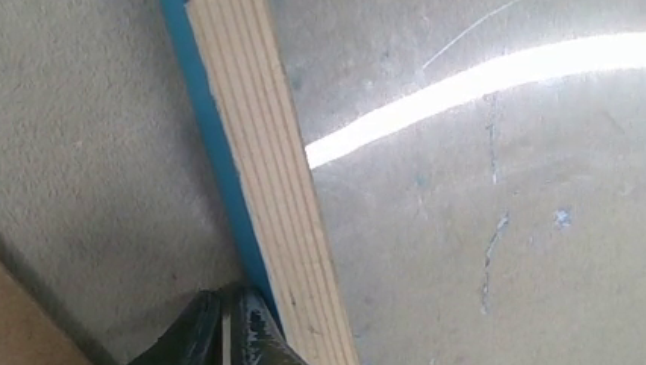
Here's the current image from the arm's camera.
What is the distance between the camera and pixel 182,182 (inches)? Answer in JSON.
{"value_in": 5.3}
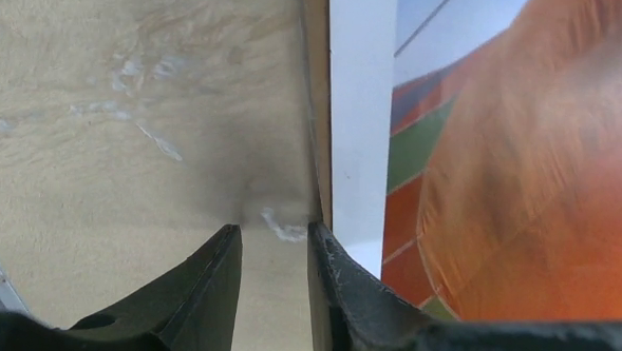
What is the distance between the camera and pixel 312,99 (inches)? Answer in JSON.
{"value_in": 5.1}
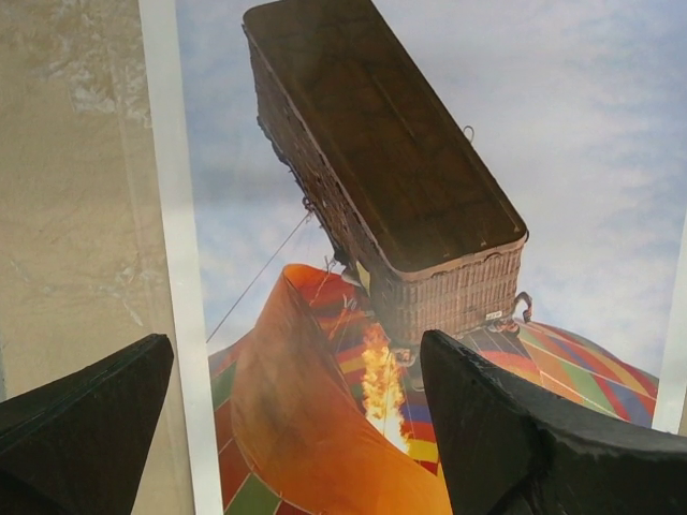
What is the distance between the camera and pixel 529,352 (inches)? Answer in JSON.
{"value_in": 10.8}
